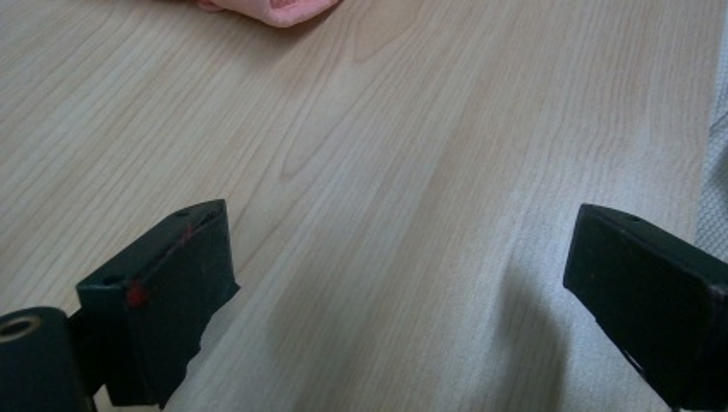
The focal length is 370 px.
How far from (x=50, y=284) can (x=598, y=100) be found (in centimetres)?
20.0

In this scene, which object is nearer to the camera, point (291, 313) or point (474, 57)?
point (291, 313)

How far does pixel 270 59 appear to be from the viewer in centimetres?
15.9

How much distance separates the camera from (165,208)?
0.429 ft

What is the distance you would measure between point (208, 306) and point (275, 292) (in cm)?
3.4

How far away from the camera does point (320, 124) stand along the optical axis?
141 millimetres

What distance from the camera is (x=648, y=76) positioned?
138 mm

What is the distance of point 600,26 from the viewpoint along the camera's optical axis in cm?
15.1

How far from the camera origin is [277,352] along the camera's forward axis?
10.7 centimetres

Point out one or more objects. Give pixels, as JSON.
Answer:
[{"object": "pink cuff", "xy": [275, 7]}]

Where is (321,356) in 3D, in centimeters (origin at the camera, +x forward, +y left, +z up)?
(10.6, 1.2, -4.3)

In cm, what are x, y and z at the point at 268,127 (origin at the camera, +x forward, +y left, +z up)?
(14.2, 3.6, 3.0)

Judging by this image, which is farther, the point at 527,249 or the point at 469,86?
the point at 469,86

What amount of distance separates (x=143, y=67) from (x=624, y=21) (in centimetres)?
20.5

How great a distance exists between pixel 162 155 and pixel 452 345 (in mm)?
123

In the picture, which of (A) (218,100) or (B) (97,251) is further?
(A) (218,100)

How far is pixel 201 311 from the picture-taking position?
3.12 inches

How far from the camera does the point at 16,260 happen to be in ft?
0.417
